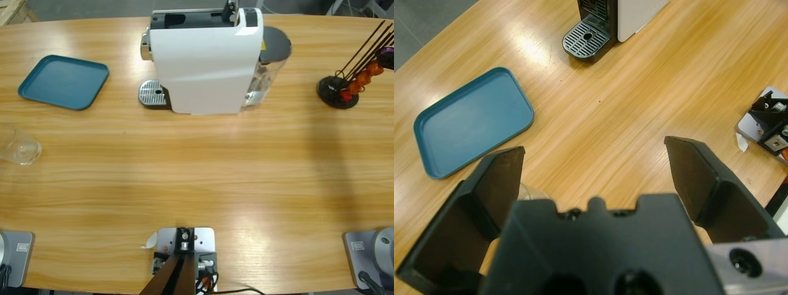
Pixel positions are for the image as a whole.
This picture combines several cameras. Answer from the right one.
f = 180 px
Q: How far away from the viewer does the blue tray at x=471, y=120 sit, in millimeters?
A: 382mm
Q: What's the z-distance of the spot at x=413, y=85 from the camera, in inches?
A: 16.8in
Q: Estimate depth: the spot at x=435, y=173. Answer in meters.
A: 0.359m
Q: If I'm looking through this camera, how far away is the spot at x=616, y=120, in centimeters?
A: 34.5cm
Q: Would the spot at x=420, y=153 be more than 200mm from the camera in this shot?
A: yes
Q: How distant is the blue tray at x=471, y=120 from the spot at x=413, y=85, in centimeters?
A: 20.9cm
